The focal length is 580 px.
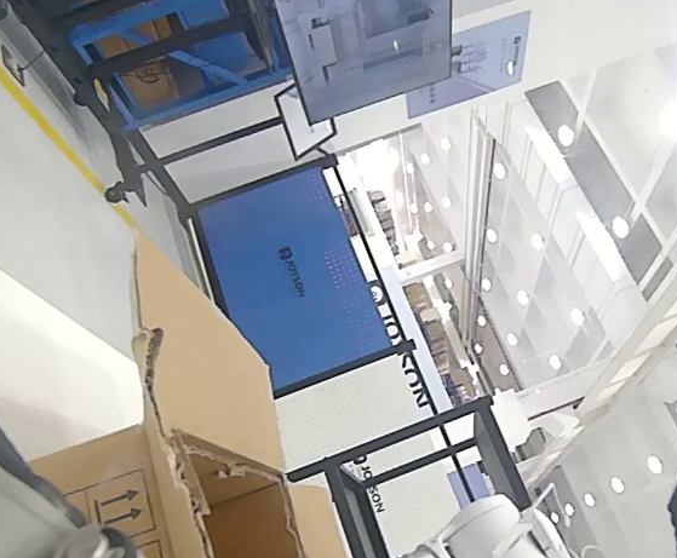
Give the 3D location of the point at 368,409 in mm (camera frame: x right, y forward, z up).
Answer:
(173, 3423, -776)

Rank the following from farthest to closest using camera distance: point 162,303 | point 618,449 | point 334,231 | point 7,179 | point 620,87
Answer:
point 618,449 → point 620,87 → point 334,231 → point 7,179 → point 162,303

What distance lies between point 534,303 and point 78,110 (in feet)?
15.406

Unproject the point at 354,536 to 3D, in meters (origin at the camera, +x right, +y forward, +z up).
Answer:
(0.025, 1.098, -0.510)

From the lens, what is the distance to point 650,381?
589.9cm

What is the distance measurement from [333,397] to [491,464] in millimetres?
2398

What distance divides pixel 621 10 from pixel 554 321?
3254mm

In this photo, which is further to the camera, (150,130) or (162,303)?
(150,130)

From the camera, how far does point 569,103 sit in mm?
5208

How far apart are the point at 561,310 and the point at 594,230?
98.6cm

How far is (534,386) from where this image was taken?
6006 millimetres

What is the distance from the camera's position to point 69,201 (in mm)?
2556

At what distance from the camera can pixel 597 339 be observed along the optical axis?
19.349ft

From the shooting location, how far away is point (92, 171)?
2.952 metres

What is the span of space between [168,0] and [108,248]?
1.177m

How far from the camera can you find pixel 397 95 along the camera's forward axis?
346.2 cm

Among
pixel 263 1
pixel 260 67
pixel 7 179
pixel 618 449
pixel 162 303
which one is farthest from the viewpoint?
pixel 618 449

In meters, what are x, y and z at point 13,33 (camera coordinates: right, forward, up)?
(-1.296, 2.671, 0.975)

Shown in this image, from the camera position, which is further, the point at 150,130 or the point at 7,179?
the point at 150,130

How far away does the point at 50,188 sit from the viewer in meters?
2.446

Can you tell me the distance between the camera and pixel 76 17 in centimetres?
269.9

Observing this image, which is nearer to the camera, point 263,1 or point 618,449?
point 263,1

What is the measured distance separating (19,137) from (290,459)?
2046mm
